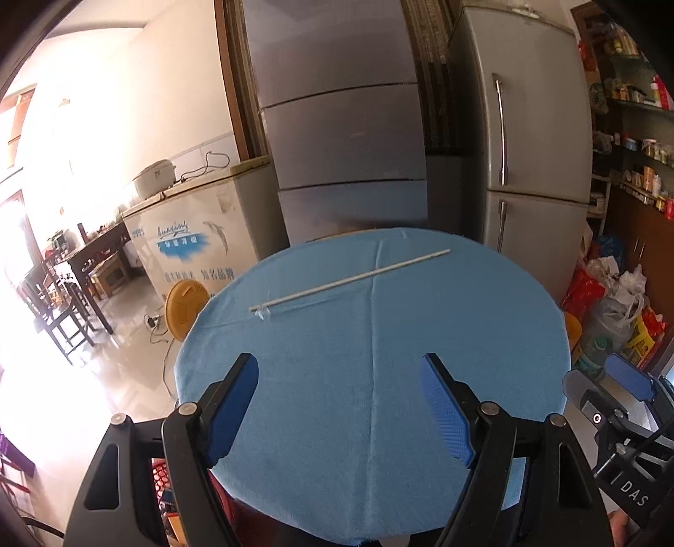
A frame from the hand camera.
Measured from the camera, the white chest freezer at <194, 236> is 49.3 inches away.
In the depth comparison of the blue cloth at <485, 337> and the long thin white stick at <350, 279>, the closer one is the blue cloth.
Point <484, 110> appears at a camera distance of 25.2 inches.
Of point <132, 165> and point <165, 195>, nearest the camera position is point <165, 195>.
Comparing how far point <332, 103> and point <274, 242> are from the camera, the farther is point <274, 242>.
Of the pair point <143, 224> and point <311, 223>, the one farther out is point <143, 224>.
